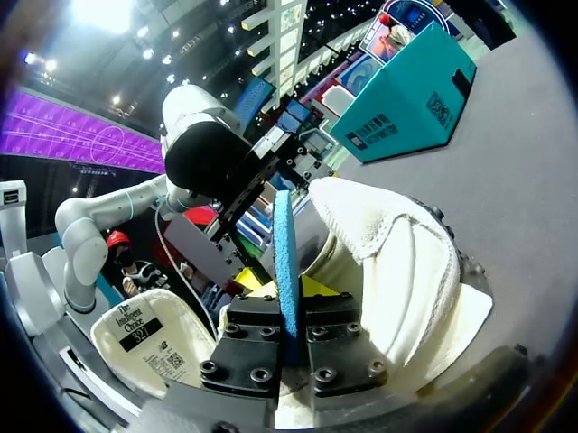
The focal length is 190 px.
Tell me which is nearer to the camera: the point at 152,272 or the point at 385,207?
the point at 385,207

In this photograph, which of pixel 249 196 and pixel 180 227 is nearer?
pixel 249 196

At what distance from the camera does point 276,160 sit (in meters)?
0.166

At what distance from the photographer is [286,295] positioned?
2.99 inches

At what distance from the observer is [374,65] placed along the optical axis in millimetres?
5490

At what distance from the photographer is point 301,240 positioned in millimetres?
548

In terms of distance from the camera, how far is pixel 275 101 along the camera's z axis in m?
6.938

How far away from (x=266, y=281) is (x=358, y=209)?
0.350ft

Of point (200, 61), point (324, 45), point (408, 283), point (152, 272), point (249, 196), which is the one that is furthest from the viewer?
point (324, 45)

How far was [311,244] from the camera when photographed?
44.7cm

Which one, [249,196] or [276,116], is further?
[276,116]

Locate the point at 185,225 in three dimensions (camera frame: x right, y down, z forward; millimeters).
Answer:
(-2846, 451, 4491)

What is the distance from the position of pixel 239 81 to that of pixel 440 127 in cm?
718.9

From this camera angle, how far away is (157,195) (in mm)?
543

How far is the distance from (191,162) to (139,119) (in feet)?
21.422

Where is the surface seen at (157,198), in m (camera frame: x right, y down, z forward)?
(-0.474, -0.032, 0.548)

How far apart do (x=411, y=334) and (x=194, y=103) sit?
307 mm

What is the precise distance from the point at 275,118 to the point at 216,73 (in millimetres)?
3025

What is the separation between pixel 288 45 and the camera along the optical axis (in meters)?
5.203

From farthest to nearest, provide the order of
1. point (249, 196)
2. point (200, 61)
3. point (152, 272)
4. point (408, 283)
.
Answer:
point (200, 61)
point (152, 272)
point (249, 196)
point (408, 283)

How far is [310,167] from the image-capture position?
0.511 feet

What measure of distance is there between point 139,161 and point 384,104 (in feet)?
23.158

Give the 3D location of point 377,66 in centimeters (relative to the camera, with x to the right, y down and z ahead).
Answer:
(329.9, -558.7, 546.9)
